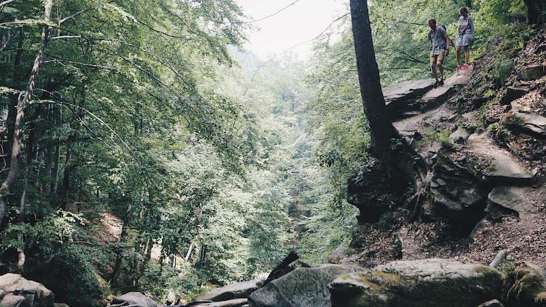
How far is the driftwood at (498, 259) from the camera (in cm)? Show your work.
Edge pixels: (506, 249), (491, 267)
Physical span: about 30.5 cm
Apparent span = sqrt((506 - 491)^2 + (267 - 249)^2) = 23 px
Focal length: about 330 px
Depth = focal length * physical span / apparent span = 330 * 30.5 / 23 = 437.6 cm
